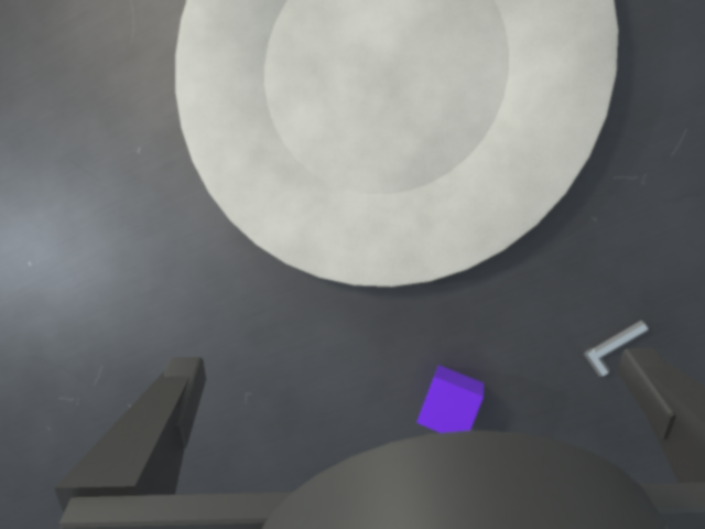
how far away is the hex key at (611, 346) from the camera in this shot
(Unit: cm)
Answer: About 31.7 cm.
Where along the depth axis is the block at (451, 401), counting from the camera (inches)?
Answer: About 12.5 in.
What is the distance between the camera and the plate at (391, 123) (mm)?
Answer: About 339 mm.
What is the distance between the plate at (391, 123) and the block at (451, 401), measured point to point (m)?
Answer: About 0.162 m.
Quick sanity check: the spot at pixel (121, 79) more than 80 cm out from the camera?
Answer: No.
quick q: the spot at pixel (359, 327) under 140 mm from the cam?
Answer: No.
